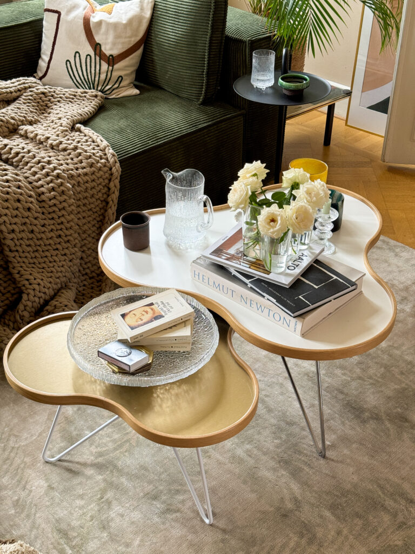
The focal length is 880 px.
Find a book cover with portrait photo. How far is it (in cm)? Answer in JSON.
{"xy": [152, 314], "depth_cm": 198.0}
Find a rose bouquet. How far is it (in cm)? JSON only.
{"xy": [275, 212], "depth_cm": 197.9}
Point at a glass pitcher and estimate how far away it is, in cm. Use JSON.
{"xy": [185, 208], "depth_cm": 226.0}
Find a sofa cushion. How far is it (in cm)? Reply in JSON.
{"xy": [169, 144], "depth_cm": 290.5}
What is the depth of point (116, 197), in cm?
278.1
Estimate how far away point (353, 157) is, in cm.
375.6
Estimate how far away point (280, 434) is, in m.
2.30
